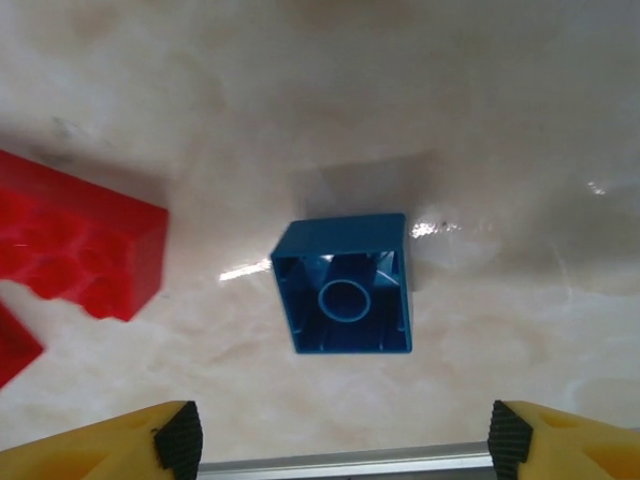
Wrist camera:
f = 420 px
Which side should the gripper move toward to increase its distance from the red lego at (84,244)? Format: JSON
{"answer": "right"}
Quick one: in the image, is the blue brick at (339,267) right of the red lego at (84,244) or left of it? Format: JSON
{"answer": "right"}
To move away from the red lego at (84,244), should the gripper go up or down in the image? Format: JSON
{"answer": "down"}
